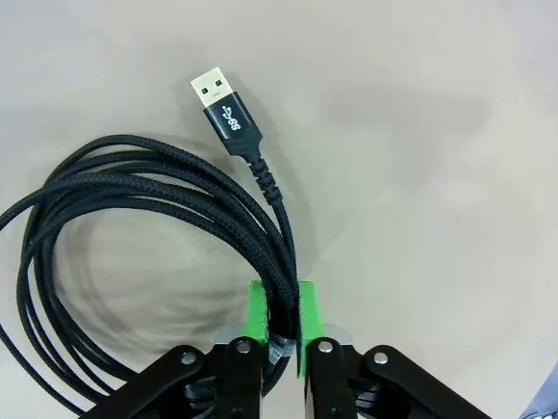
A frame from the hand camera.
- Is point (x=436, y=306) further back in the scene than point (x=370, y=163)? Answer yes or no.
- Yes.
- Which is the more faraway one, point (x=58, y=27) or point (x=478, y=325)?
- Point (x=478, y=325).
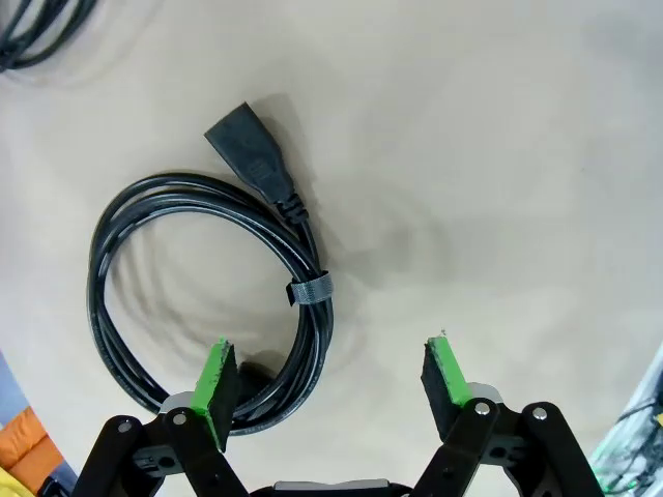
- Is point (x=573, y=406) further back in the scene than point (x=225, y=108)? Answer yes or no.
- Yes.
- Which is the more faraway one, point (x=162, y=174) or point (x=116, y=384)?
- Point (x=116, y=384).
